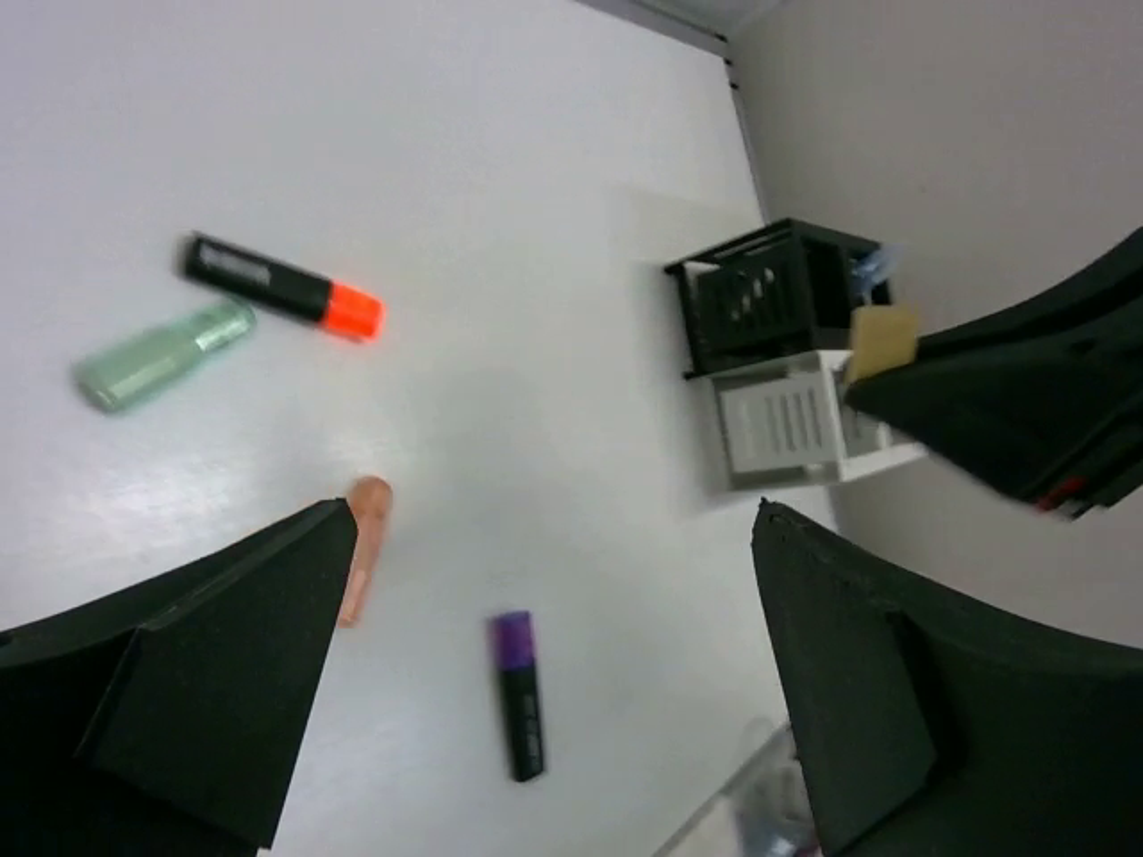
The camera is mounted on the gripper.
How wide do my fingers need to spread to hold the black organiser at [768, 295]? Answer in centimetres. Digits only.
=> 10.7
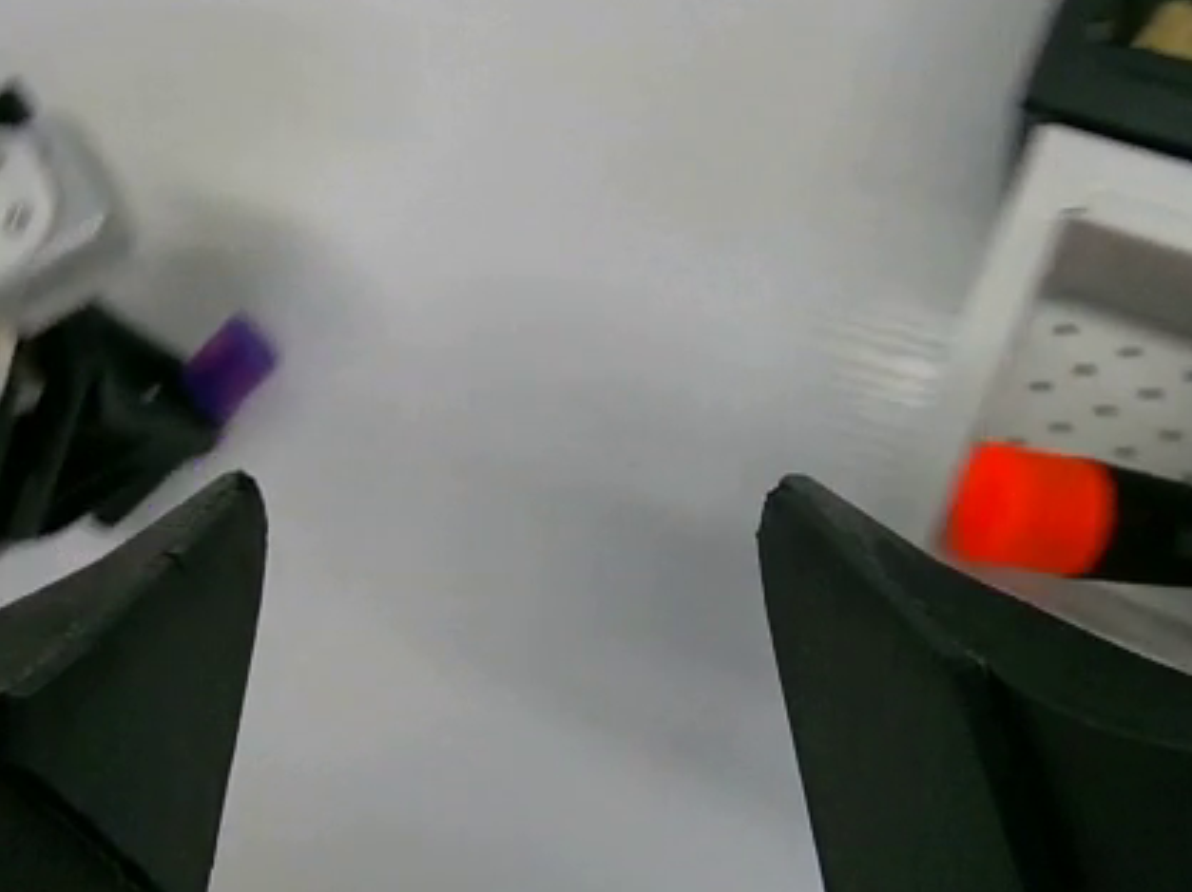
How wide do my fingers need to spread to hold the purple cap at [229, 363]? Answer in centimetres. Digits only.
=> 2.5
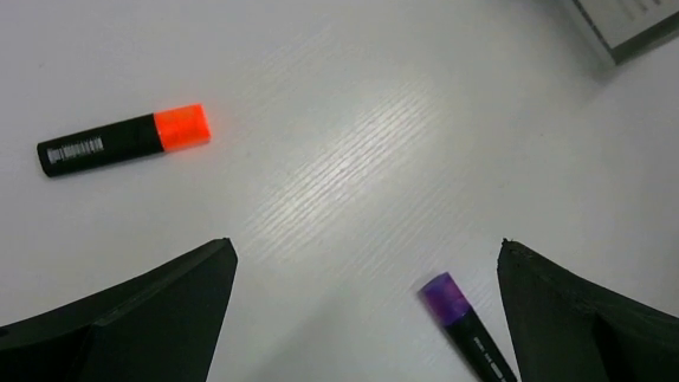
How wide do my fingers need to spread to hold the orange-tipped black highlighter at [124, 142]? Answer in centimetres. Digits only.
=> 2.6
